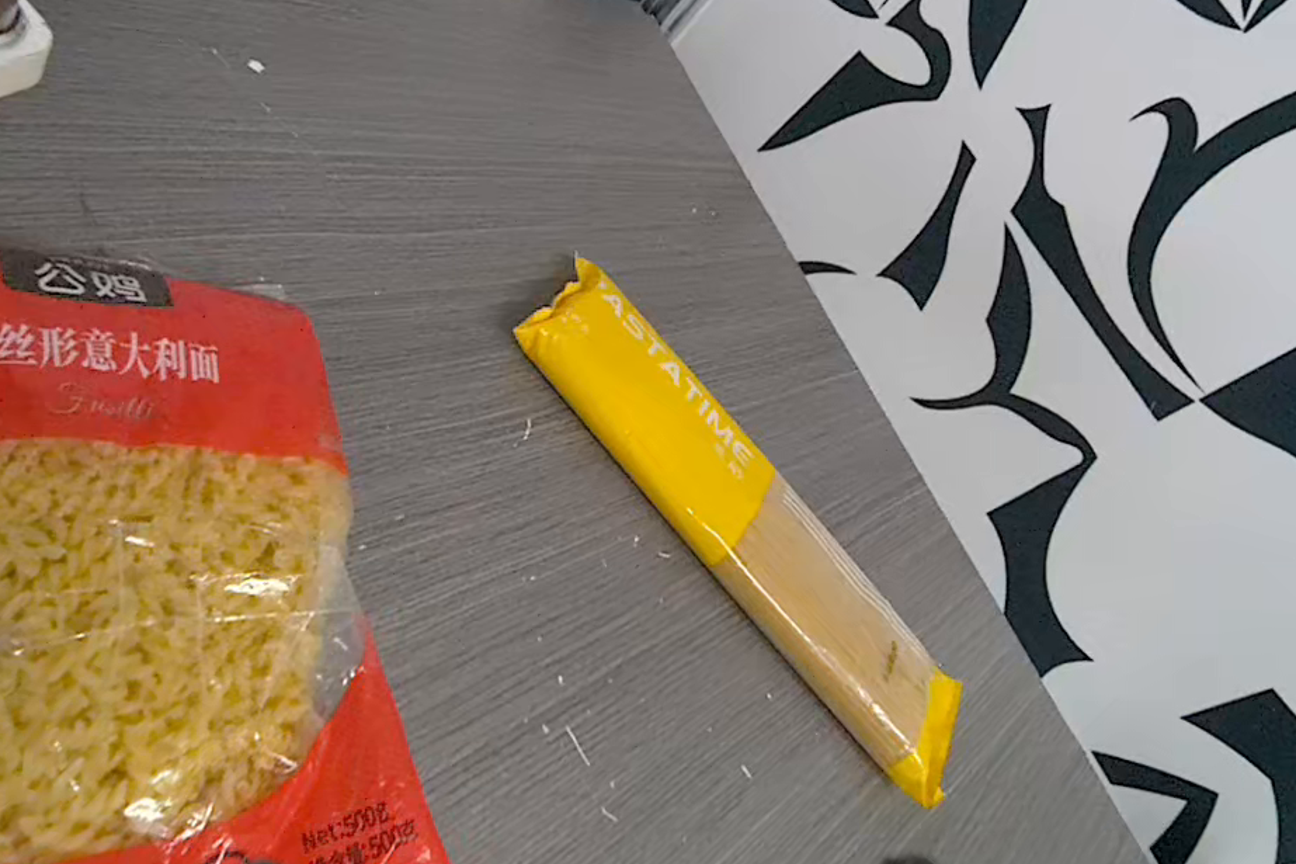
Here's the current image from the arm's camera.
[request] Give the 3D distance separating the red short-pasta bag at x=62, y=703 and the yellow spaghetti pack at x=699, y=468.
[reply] 12.0in
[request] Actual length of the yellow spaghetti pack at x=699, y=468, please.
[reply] 11.8in
